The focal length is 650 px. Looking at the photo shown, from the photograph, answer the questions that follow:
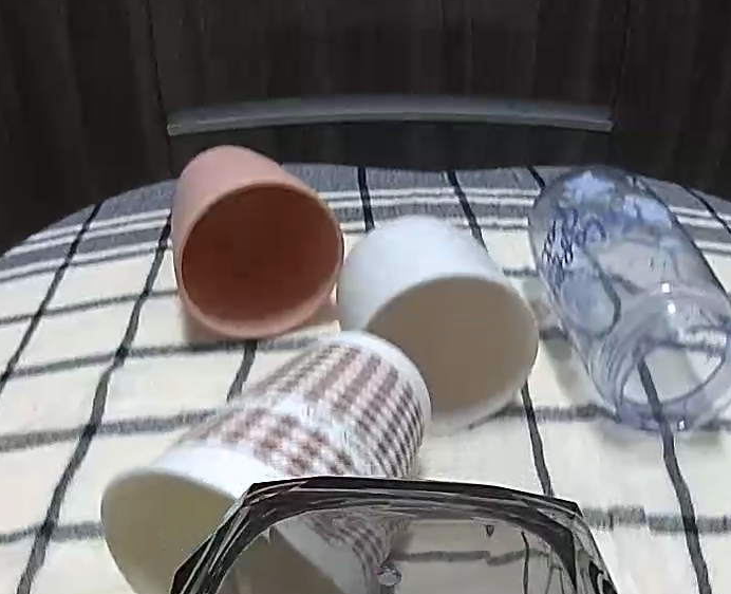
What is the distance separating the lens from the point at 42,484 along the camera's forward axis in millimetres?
217

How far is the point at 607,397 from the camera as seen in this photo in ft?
0.754

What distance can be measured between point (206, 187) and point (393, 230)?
9.1 cm

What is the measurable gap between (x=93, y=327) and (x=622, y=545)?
259 mm

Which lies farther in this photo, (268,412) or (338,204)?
(338,204)

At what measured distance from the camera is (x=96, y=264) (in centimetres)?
36.3

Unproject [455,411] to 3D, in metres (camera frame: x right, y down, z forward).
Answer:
(0.033, 0.042, 0.234)

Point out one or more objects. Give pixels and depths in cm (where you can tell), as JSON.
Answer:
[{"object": "houndstooth paper cup", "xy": [287, 427], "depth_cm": 15.5}, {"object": "clear plastic jar", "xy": [636, 300]}, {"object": "white cup", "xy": [446, 316], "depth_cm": 21.4}, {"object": "pink cup", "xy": [256, 247], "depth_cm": 29.9}]

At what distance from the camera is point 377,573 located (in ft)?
0.266

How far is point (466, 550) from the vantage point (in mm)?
83

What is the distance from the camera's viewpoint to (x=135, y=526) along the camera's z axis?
143 mm

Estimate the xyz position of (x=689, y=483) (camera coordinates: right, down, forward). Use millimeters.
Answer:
(121, 64, 213)

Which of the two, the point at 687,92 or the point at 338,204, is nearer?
the point at 338,204

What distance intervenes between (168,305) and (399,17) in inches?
22.90

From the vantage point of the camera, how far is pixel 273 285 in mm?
298

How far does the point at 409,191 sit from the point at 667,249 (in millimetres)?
219

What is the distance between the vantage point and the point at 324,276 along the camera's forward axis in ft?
0.960

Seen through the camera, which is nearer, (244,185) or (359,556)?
(359,556)
